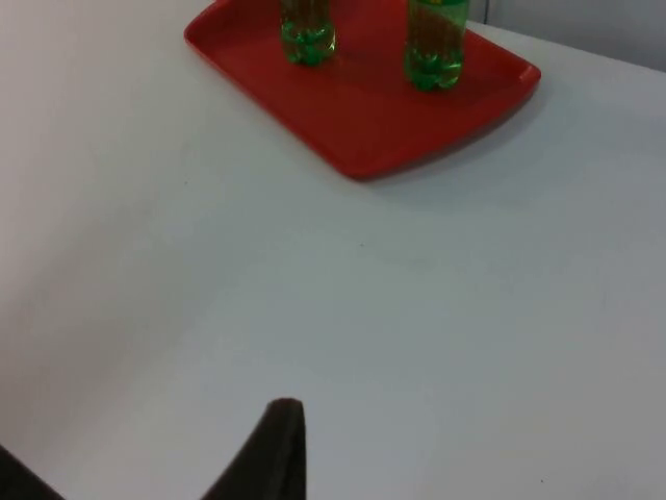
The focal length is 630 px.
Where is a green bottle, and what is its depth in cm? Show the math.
Position in the image: (435, 21)
Endpoints: (406, 42), (462, 46)
Apparent size = √((462 − 406)² + (46 − 42)²) = 56 px
Actual size ≈ 5.6 cm
Depth = focal length × actual size / apparent size = 630 × 5.6 / 56 = 63.0 cm
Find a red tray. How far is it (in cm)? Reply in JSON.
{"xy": [352, 106], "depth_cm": 66.2}
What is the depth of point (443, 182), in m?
0.581
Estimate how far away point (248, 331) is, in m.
0.483
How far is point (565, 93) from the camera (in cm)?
66.0
